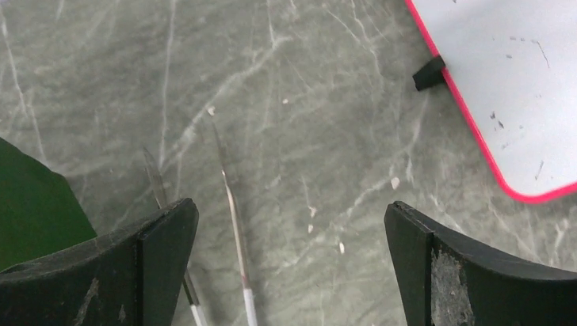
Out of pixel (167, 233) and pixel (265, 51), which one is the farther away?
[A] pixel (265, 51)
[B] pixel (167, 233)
[A]
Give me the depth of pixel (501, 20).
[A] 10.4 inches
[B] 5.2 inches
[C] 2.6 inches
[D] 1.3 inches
[A]
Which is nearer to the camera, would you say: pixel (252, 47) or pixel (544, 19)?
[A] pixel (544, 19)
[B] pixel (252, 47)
[A]
